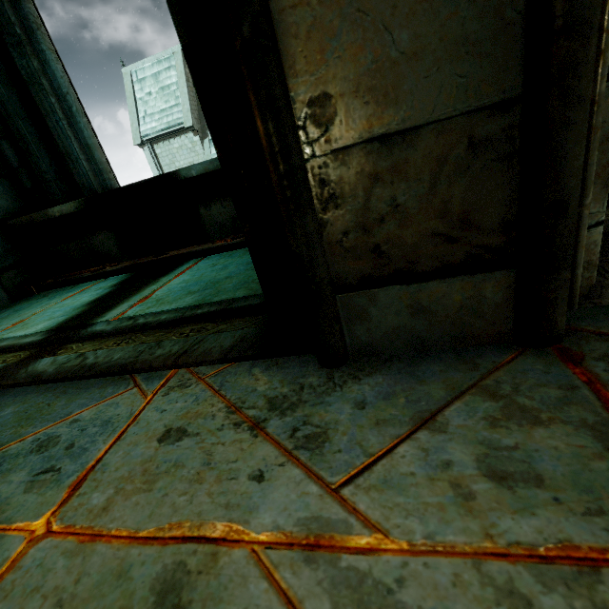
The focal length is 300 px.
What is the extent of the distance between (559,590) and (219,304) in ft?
4.37

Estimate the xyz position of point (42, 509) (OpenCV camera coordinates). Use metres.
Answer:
(-0.57, 0.45, 0.66)

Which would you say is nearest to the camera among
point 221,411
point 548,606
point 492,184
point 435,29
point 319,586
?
point 548,606

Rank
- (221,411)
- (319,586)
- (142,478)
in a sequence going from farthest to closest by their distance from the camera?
(221,411) → (142,478) → (319,586)

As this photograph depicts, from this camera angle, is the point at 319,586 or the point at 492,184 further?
the point at 492,184

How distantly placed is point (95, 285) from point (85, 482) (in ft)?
8.08

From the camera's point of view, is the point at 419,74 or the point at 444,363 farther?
the point at 444,363

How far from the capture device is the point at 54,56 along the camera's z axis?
2855 mm

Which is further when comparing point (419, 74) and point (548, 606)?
point (419, 74)

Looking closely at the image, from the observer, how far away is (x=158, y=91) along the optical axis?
24.1 meters

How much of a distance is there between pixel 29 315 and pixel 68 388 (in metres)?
1.63

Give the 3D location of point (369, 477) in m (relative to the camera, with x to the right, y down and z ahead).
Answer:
(0.12, 0.31, 0.55)

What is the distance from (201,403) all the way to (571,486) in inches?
31.5

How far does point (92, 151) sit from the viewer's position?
3.13 meters

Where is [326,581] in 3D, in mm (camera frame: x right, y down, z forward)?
(31, 389, 427)

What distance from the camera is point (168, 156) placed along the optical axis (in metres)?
25.3

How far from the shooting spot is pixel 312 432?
67 cm

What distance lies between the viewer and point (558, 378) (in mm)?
640

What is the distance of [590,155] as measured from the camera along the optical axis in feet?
2.21

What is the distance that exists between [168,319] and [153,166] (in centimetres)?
2927

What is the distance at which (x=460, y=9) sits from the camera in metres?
0.52

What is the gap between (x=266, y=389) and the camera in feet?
2.77

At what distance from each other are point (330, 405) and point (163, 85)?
31.2 m
